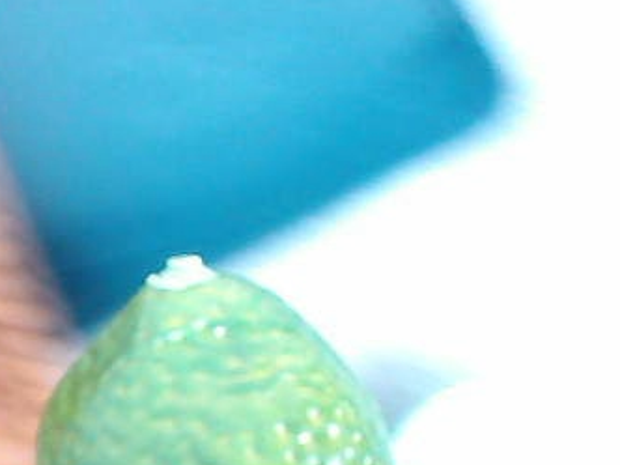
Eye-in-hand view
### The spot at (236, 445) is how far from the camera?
90 millimetres

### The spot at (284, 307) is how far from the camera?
114 millimetres

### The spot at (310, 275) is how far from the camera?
350 millimetres

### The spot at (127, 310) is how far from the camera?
110 millimetres

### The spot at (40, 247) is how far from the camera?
310 millimetres

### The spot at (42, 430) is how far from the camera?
104 millimetres

